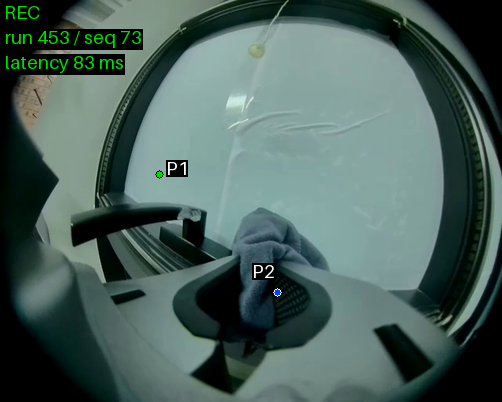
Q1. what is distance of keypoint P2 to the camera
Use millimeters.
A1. 81 millimeters

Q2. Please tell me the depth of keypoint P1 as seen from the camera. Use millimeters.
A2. 212 millimeters

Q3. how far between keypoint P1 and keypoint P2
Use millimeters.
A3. 285 millimeters

